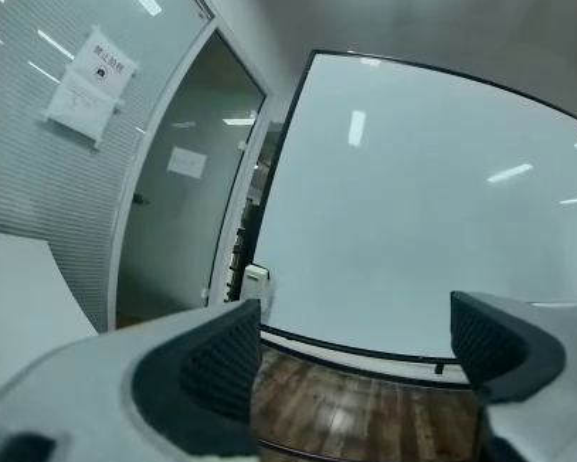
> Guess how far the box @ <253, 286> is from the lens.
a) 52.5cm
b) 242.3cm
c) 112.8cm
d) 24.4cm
a
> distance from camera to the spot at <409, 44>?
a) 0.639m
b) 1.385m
b
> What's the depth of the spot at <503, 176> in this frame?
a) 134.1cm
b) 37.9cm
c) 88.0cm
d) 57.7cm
b
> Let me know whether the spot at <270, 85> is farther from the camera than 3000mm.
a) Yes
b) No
b
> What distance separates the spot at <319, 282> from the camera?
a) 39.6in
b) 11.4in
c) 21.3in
c
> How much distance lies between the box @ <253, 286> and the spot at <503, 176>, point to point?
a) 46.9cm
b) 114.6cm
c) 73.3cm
c
